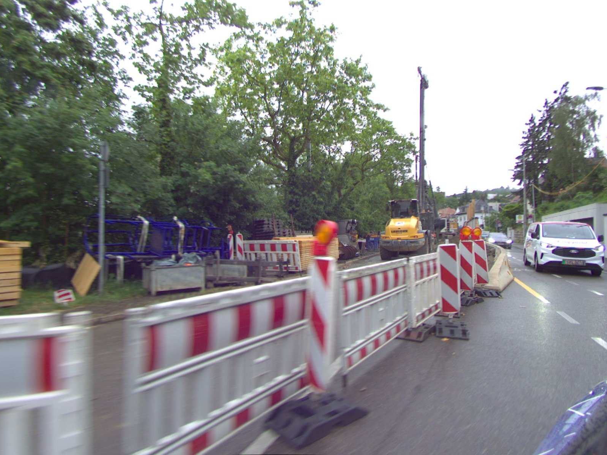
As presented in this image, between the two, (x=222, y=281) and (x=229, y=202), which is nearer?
(x=222, y=281)

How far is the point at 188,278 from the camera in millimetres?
8362

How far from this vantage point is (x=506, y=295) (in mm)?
8927

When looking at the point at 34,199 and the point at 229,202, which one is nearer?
the point at 34,199

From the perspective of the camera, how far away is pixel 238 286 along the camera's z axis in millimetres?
9275

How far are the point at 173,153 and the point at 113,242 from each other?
3.98m

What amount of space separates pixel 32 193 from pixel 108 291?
119 inches

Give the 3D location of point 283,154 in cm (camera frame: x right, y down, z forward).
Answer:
(-124, -418, 2225)

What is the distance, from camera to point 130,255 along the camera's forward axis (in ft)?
26.7

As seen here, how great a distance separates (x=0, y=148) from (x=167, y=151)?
17.7 feet

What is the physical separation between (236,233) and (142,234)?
11.9 feet

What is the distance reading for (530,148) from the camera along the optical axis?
58649 mm

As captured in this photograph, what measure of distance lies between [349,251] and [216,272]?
9891 mm

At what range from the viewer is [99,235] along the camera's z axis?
9109 mm

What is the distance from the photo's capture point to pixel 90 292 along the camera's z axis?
24.9 ft

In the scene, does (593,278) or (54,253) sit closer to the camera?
(54,253)

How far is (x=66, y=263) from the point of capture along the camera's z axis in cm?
833

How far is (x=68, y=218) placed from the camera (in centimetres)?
852

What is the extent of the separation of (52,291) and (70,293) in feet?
1.78

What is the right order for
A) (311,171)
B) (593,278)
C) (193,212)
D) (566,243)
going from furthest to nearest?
(311,171)
(566,243)
(593,278)
(193,212)

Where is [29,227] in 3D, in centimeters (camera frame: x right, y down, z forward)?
(-711, 1, 931)

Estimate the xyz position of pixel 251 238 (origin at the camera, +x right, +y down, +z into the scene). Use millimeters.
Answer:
(-2030, 417, 14536)

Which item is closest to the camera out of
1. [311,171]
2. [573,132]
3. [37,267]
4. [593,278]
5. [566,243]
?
[37,267]
